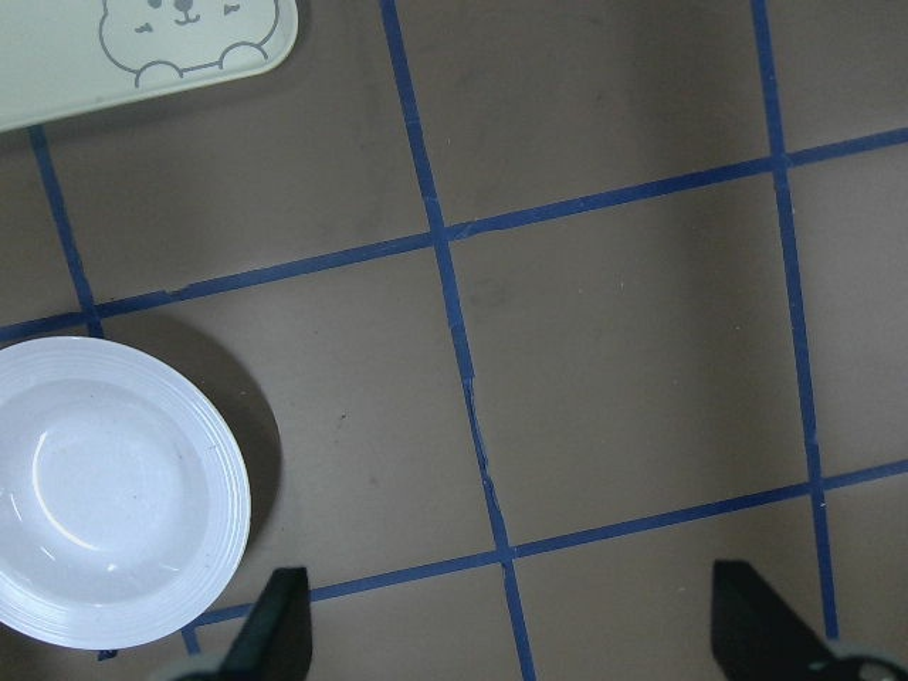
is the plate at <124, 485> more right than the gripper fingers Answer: No.
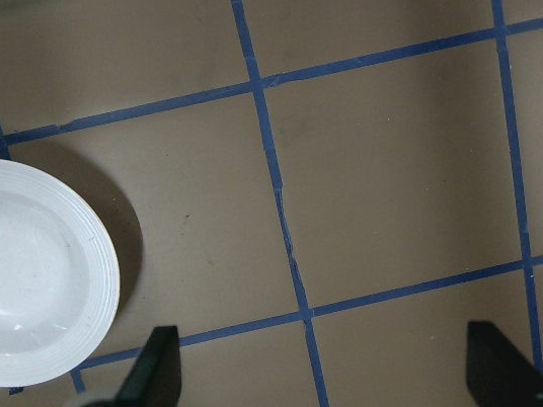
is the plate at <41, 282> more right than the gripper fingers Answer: No.
